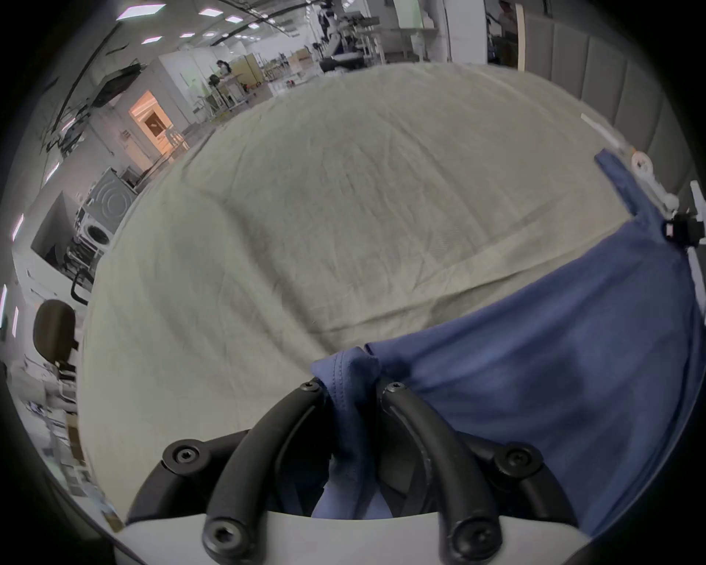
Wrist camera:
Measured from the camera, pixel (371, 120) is 0.204 m away.
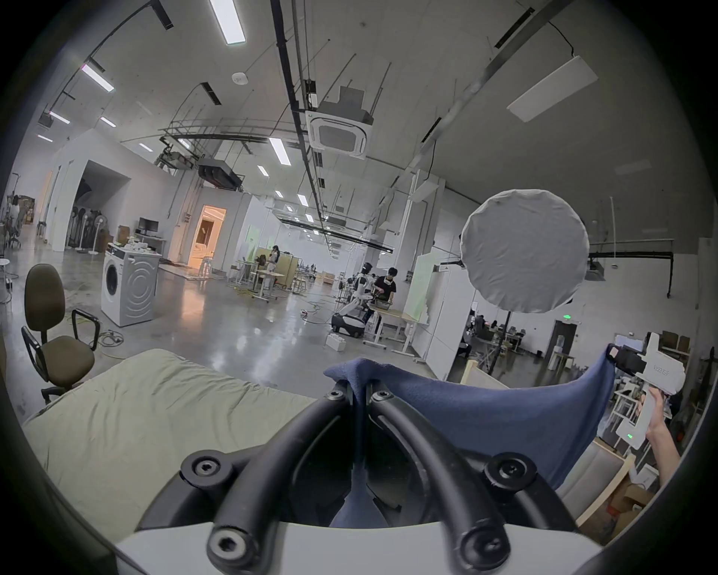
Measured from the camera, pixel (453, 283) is 3.352 m away.
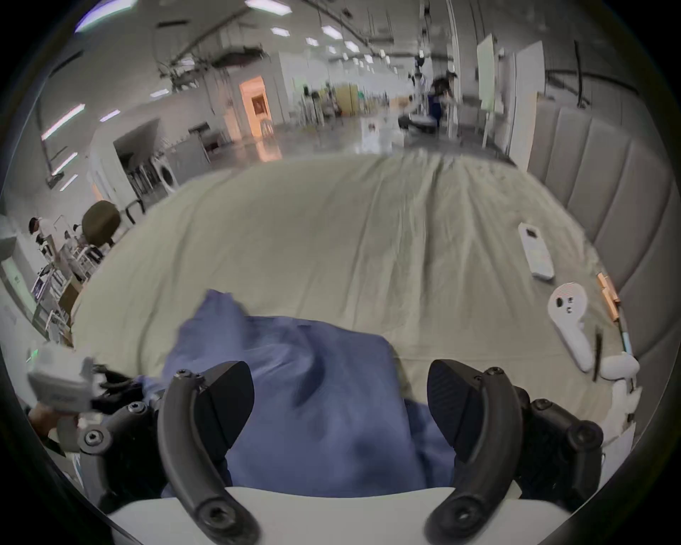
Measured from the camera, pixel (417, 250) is 0.258 m away.
